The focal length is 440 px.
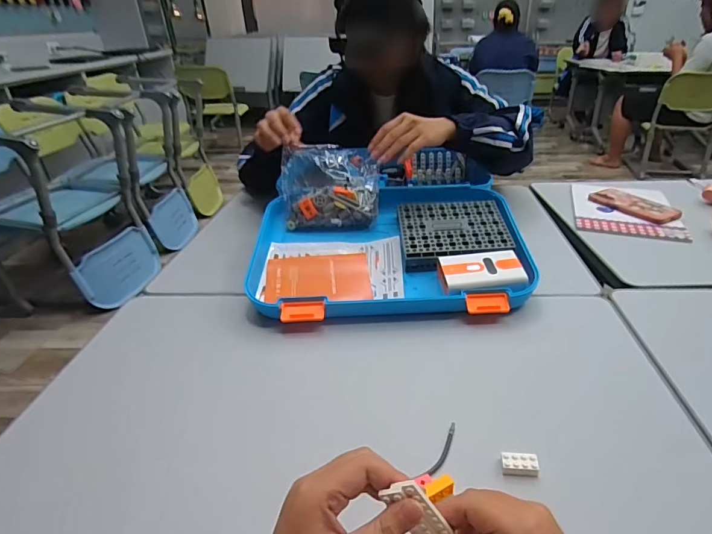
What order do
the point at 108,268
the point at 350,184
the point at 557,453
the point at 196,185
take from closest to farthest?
the point at 557,453
the point at 350,184
the point at 108,268
the point at 196,185

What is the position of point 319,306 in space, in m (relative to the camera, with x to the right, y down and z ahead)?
(-0.045, 0.050, 0.566)

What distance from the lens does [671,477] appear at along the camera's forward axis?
0.384 m

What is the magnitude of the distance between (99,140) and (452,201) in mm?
1933

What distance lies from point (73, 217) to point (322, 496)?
161.5cm

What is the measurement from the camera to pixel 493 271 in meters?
0.578

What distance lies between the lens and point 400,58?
936mm

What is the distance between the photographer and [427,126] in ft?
2.378

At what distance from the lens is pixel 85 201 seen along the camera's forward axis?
1710mm

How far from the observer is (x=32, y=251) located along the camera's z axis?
6.678ft

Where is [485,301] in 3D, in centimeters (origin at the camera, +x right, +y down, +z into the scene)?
(16.9, 4.4, 55.6)

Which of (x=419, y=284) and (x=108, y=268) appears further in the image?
(x=108, y=268)

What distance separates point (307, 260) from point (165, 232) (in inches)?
60.54

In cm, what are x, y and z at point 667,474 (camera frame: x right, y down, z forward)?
(29.5, 19.7, 38.8)

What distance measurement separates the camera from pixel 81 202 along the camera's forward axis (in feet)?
5.557

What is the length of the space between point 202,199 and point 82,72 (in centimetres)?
83.2

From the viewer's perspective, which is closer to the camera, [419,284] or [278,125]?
[419,284]

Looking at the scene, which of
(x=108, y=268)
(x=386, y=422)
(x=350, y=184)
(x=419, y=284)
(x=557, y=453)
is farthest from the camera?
(x=108, y=268)

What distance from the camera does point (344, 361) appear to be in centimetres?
56.3

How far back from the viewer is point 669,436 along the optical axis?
401 mm

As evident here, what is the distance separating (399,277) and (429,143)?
0.250m

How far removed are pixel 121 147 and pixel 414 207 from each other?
1.365m

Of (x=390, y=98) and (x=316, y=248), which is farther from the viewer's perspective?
(x=390, y=98)
